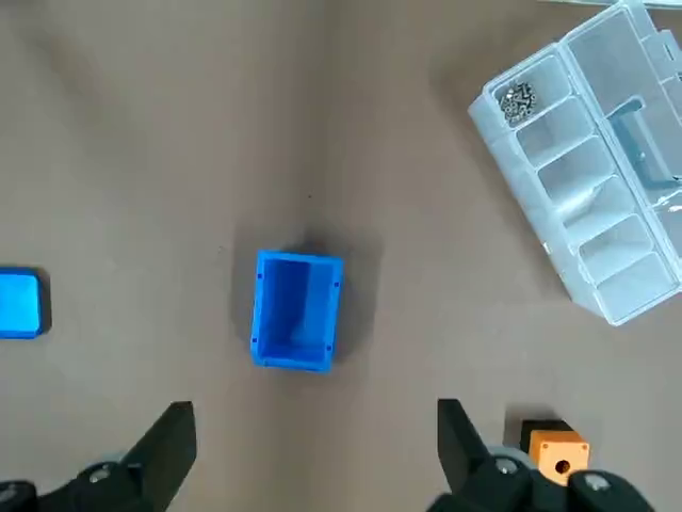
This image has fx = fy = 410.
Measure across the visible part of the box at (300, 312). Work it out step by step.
True span ~ 11.0 cm
Edges: (254, 307), (336, 316)
Span in pixels = sqrt((336 - 254)**2 + (316 - 307)**2) = 82 px
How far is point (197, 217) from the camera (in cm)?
61.8
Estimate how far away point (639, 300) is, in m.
0.542
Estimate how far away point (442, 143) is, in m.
0.601
